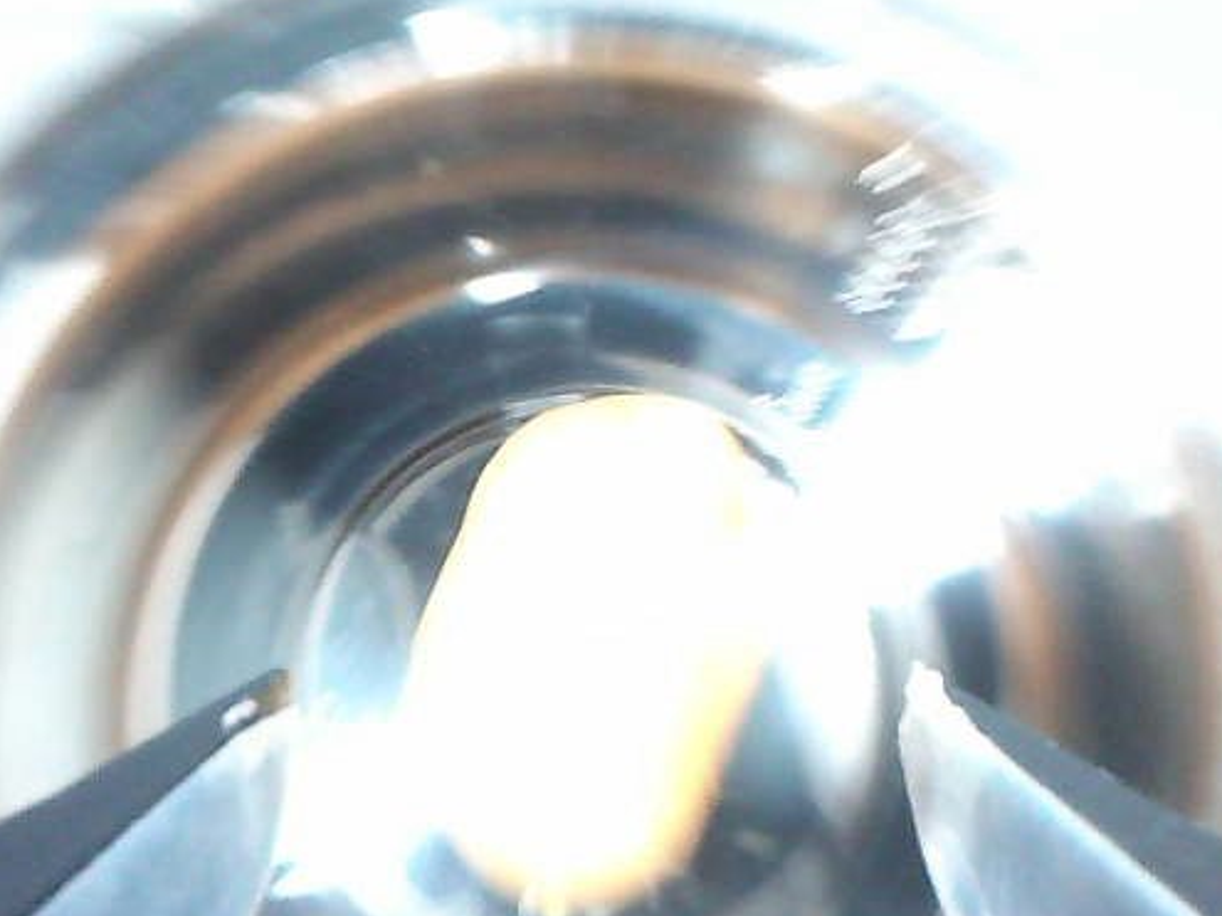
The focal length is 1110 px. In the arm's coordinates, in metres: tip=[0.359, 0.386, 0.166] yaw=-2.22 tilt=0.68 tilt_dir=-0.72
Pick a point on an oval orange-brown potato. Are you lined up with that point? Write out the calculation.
Oval orange-brown potato: pixel (583, 633)
Going straight down, the gripper lands at: (581, 737)
Error right in the image: about 0.000 m
Error up in the image: about 0.016 m
Image right, in the arm's axes = (cos(yaw), sin(yaw)) = (cos(-2.22), sin(-2.22)) = (-0.605, -0.797)
Image up, in the arm's axes = (-sin(yaw), cos(yaw)) = (0.797, -0.605)
Move = error right * image right + error up * image up = 0.000 * (-0.605, -0.797) + 0.016 * (0.797, -0.605) = (0.013, -0.010) m
Goal = tip + move = (0.359, 0.386) + (0.013, -0.010) = (0.372, 0.376) m
Length of the move = sqrt(0.013^2 + (-0.010)^2) = 0.016 m
Lined up (within 0.02 m)? 0.016 < 0.02, so yes
